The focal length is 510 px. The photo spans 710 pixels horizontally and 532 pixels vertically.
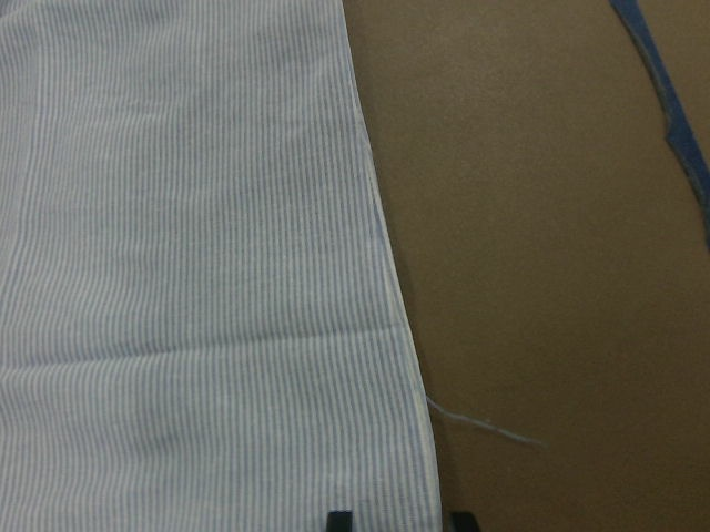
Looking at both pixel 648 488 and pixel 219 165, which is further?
pixel 219 165

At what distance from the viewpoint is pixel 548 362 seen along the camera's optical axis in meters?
0.167

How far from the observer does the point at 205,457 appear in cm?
17.5

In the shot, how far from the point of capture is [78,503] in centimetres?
17.8

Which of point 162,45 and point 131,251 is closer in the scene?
point 131,251

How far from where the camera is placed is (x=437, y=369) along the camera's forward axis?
6.79 inches

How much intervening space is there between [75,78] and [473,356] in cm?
22.2

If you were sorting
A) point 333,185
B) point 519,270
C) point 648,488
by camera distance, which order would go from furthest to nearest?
point 333,185 > point 519,270 > point 648,488

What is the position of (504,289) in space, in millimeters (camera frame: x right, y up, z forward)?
(51, -9, 177)

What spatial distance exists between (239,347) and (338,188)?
0.233 feet

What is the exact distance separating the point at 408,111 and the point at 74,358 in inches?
6.40

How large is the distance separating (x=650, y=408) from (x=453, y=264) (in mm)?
76

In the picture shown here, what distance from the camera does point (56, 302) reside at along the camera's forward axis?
205 millimetres

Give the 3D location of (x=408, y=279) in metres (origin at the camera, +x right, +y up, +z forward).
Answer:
(0.019, -0.006, 0.184)

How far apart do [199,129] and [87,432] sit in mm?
128

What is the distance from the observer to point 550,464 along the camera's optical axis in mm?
158

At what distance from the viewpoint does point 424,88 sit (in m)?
0.209

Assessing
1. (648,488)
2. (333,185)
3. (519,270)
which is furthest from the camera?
(333,185)

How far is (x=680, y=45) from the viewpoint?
19.4 cm

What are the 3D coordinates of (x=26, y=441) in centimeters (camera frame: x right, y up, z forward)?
(-12.2, -6.6, 18.9)

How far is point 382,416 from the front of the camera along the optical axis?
169 millimetres

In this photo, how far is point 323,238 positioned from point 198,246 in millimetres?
51
